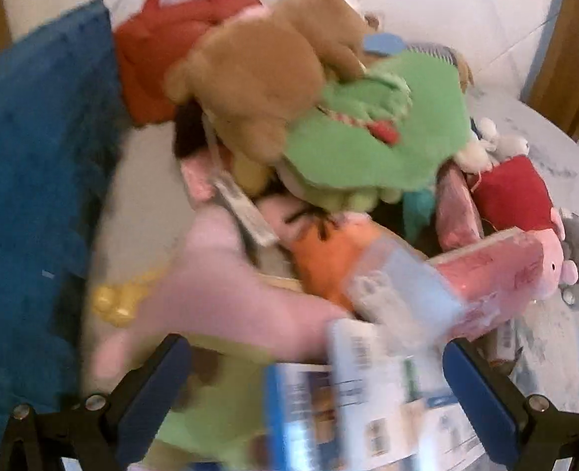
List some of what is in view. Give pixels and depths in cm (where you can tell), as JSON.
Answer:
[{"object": "red bag", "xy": [156, 58], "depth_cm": 43.9}, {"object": "brown teddy", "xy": [260, 63], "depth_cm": 21.6}, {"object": "blue bin", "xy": [7, 212]}, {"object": "green plush", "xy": [379, 133], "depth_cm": 25.1}, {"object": "pink box", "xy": [494, 282], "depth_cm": 20.6}]

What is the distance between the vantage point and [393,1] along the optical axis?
21.33 inches

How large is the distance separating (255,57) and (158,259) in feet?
0.88

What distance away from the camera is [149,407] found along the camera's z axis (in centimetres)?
7.5

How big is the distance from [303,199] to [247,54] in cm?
14.9

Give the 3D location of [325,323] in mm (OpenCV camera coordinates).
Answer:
(27, 66, 222)

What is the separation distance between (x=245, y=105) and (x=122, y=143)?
0.44 meters

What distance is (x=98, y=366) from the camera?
0.23 metres

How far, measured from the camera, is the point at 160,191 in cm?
44.0

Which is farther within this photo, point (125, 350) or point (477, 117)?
point (477, 117)

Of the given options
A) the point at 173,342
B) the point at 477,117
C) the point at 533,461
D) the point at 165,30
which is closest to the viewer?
the point at 533,461

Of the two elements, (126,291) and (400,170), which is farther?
(126,291)

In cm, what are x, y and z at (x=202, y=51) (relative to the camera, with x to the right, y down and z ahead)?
(-7.6, -15.5, 21.8)

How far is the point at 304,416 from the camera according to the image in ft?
0.54

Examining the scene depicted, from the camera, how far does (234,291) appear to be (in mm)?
220

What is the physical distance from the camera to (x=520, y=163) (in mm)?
300

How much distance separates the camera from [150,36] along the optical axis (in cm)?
41.0

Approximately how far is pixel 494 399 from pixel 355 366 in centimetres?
13.0
